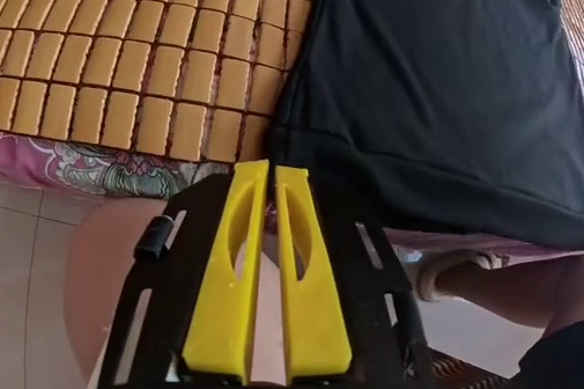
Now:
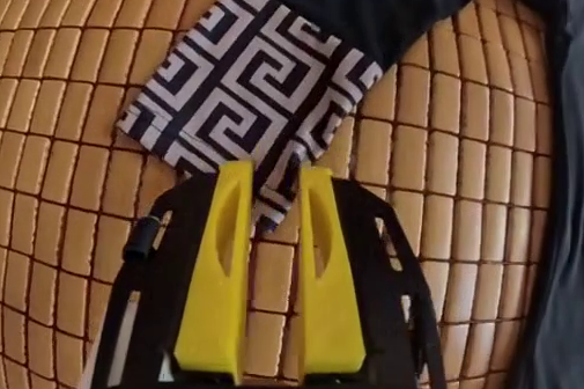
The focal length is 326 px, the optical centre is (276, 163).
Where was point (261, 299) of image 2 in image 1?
out of view
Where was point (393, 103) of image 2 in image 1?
out of view
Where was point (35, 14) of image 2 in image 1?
out of view
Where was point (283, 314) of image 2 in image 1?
out of view
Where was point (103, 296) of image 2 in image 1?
out of view
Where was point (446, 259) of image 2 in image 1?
out of view
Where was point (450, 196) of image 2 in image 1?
out of view
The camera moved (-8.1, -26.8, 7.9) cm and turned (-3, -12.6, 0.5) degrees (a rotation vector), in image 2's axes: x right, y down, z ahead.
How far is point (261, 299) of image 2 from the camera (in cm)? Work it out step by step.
In image 1: out of view, so can't triangulate
Depth by eye ≈ 20.5 cm
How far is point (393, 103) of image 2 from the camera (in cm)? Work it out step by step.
In image 1: out of view, so can't triangulate
Depth by eye ≈ 22.8 cm
